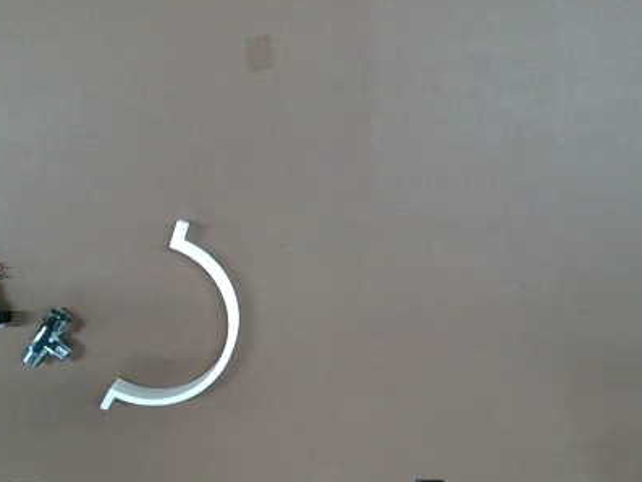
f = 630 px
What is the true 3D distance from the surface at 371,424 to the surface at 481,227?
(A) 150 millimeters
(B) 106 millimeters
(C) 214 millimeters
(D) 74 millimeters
C
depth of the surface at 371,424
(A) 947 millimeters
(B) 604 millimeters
B
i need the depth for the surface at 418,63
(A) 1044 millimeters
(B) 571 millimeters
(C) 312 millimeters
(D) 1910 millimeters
B
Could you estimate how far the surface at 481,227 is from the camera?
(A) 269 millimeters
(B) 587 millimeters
B
